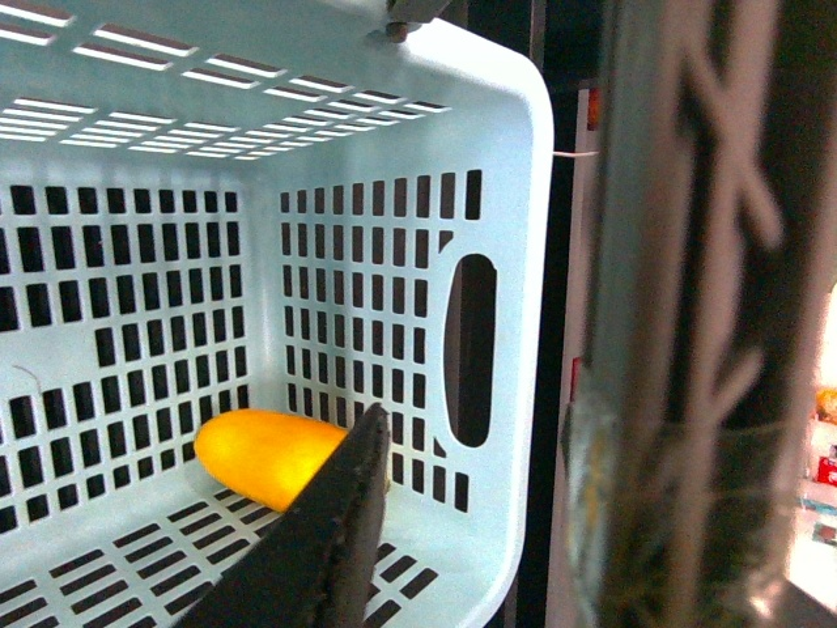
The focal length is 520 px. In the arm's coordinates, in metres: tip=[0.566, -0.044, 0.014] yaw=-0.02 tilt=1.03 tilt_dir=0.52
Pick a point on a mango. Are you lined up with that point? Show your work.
Mango: pixel (262, 452)
Spot straight below the gripper: left of the picture
Error right in the picture: about 0.104 m
Error up in the picture: about -0.073 m
Picture right, in the arm's axes = (cos(yaw), sin(yaw)) = (cos(-0.02), sin(-0.02)) = (1.000, -0.020)
Picture up, in the arm's axes = (-sin(yaw), cos(yaw)) = (0.020, 1.000)
Move = error right * picture right + error up * picture up = 0.104 * (1.000, -0.020) + (-0.073) * (0.020, 1.000) = (0.103, -0.075) m
New position = tip + move = (0.566, -0.044) + (0.103, -0.075) = (0.669, -0.119) m
Length of the move = sqrt(0.103^2 + (-0.075)^2) = 0.127 m
Lined up (within 0.02 m)? 0.127 >= 0.02, so no
